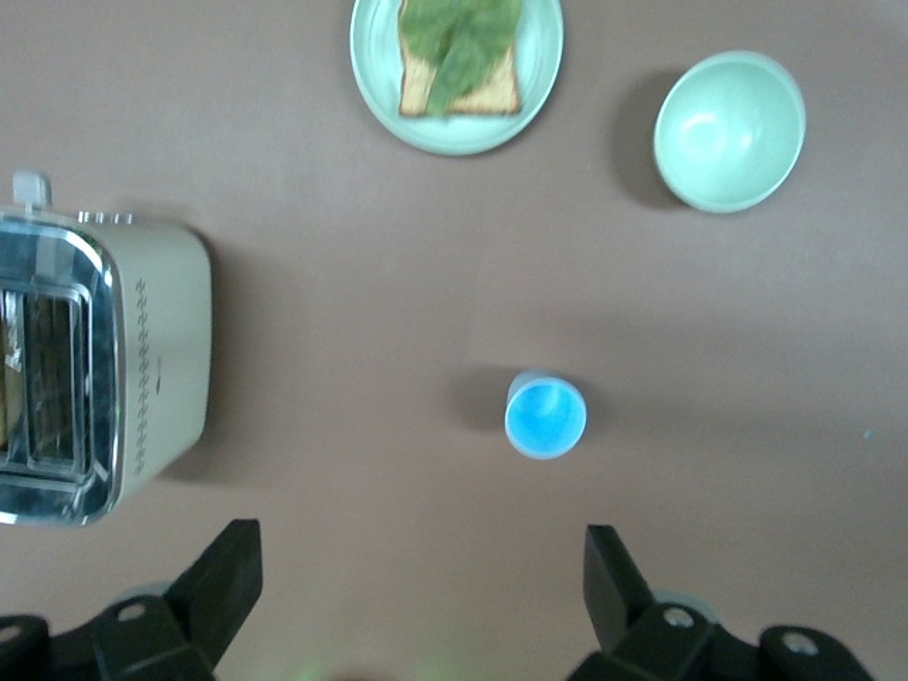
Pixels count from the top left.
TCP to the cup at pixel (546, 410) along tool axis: 42.8 cm
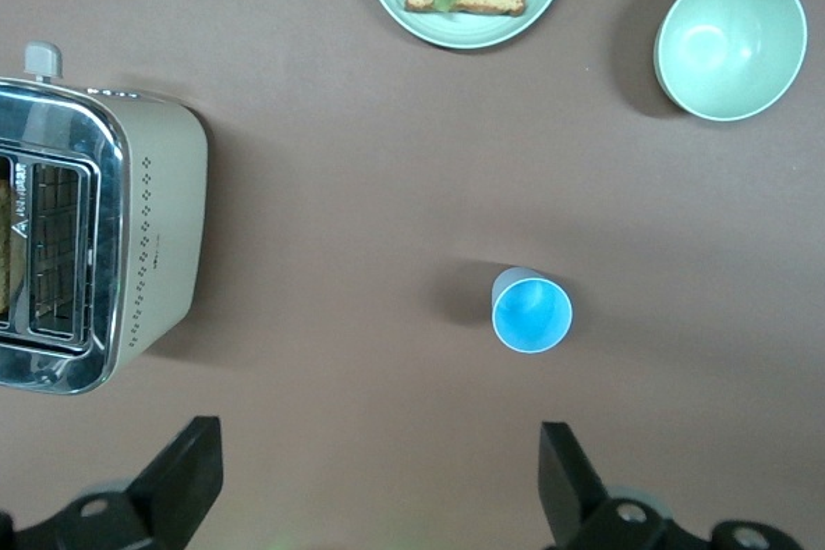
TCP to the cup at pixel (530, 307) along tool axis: 42.4 cm
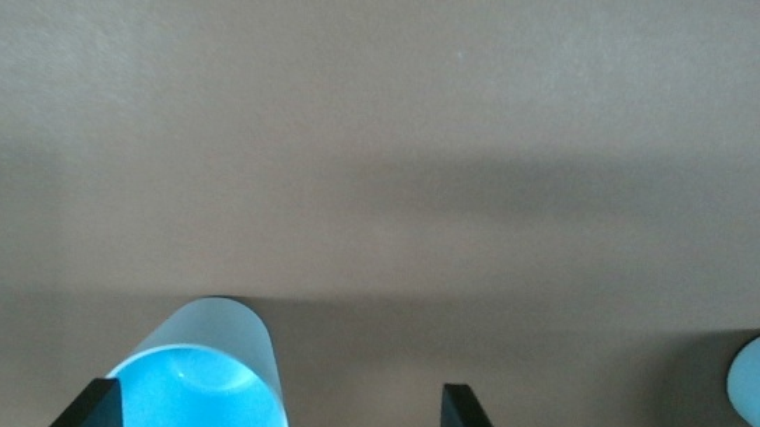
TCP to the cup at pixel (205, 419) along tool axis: 9.7 cm
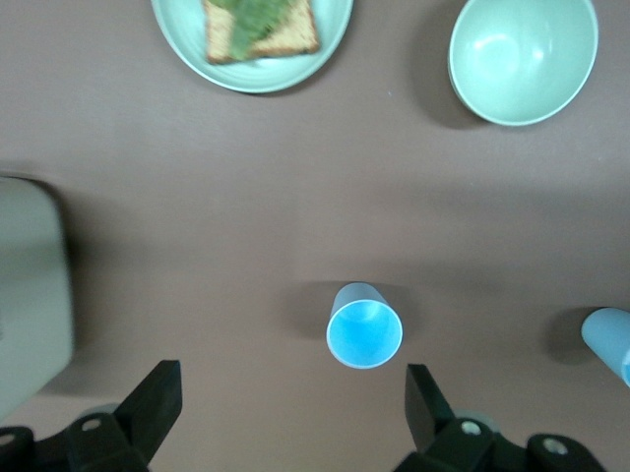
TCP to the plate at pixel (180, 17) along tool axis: 25.1 cm
